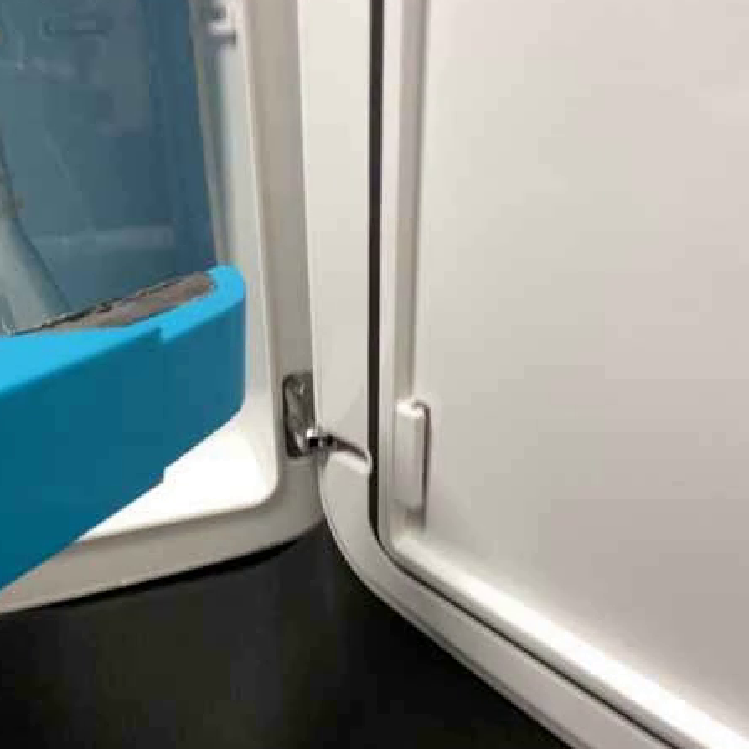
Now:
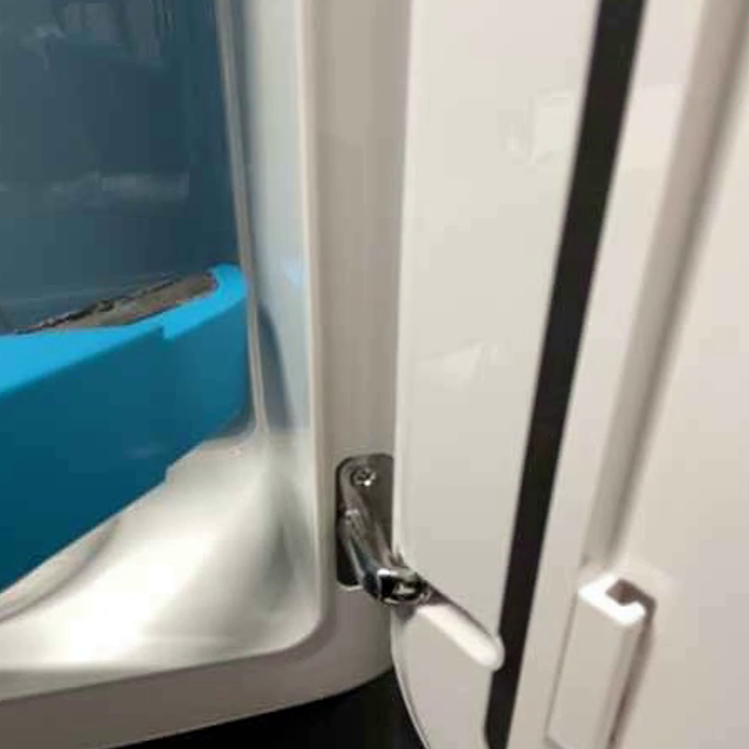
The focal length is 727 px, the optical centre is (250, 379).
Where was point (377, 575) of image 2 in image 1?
[307, 438]
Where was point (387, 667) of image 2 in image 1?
[322, 520]
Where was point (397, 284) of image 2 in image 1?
[307, 272]
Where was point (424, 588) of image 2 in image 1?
[333, 441]
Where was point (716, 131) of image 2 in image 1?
[414, 193]
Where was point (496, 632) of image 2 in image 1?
[367, 450]
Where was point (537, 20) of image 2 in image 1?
[349, 150]
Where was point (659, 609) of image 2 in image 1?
[431, 412]
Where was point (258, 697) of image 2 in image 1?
[242, 540]
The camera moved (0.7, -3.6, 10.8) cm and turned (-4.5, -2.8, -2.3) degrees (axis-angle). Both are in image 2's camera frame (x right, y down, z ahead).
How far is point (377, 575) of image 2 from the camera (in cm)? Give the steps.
Same point in image 1: (307, 438)
Lens distortion: small
Corrected for the turn = (307, 438) rotated by (4.5, 2.8, 2.3) degrees = (341, 384)
Shift in y = 384 - 575 = -191 px
Pixels from centre = 384 - 379 = 5 px
Depth = (focal length * move down - pixels from centre * move ahead) / shift = (727 * (-3.6) - 5 * 10.8) / (-191) = (-2617.2 - 54) / (-191) = -2671.2 / (-191) = 14.0 cm
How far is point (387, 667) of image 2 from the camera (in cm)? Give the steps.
Same point in image 1: (322, 520)
Lens distortion: small
Corrected for the turn = (322, 520) rotated by (4.5, 2.8, 2.3) degrees = (352, 466)
Shift in y = 466 - 667 = -201 px
Pixels from centre = 466 - 379 = 87 px
Depth = (focal length * move down - pixels from centre * move ahead) / shift = (727 * (-3.6) - 87 * 10.8) / (-201) = (-2617.2 - 939.6) / (-201) = -3556.8 / (-201) = 17.7 cm
